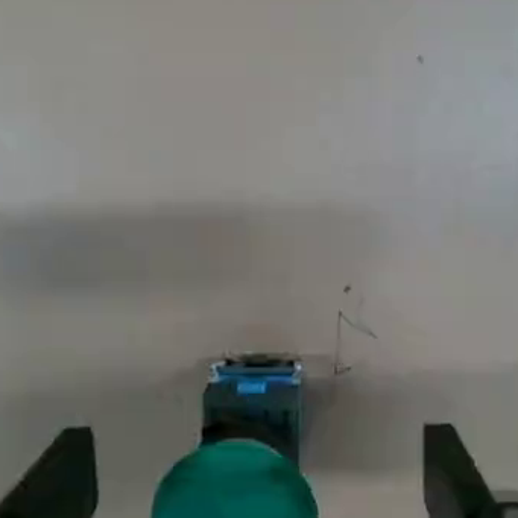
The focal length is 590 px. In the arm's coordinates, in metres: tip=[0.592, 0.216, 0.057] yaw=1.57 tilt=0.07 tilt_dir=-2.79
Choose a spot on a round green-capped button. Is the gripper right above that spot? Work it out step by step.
Round green-capped button: pixel (237, 512)
Spot straight below the gripper: (264, 431)
Offset right in the image: about -0.003 m
Offset up in the image: about -0.005 m
Image right, in the arm's axes = (cos(yaw), sin(yaw)) = (cos(1.57), sin(1.57)) = (0.001, 1.000)
Image up, in the arm's axes = (-sin(yaw), cos(yaw)) = (-1.000, 0.001)
Move = offset right * image right + offset up * image up = -0.003 * (0.001, 1.000) + (-0.005) * (-1.000, 0.001) = (0.005, -0.003) m
Target = tip + move = (0.592, 0.216) + (0.005, -0.003) = (0.597, 0.213) m
Distance to move = sqrt(0.005^2 + (-0.003)^2) = 0.006 m
Lined up (within 0.02 m)? 0.006 < 0.02, so yes
